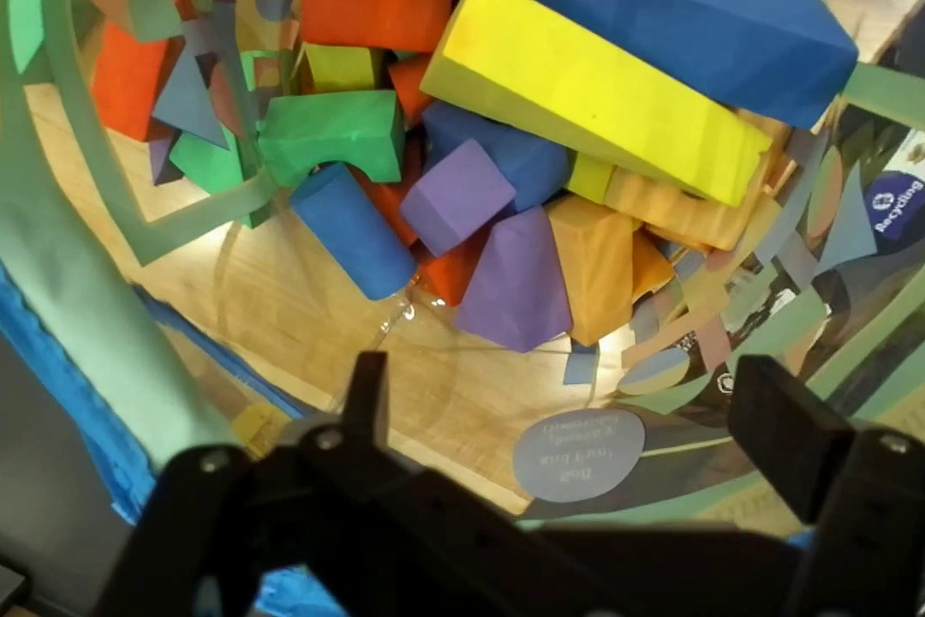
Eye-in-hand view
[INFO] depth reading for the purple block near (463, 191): 12 in.
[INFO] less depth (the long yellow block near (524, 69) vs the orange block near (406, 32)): The long yellow block.
